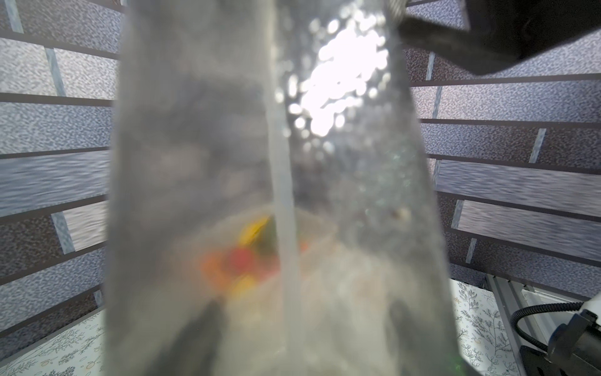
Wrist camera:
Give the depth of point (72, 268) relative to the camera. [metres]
0.414 m
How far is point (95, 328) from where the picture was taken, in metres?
0.388 m
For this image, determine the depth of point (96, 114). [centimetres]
41.4 cm
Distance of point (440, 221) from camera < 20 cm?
No
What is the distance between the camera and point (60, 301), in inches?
15.9 in
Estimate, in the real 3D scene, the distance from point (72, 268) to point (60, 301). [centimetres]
5.7 cm
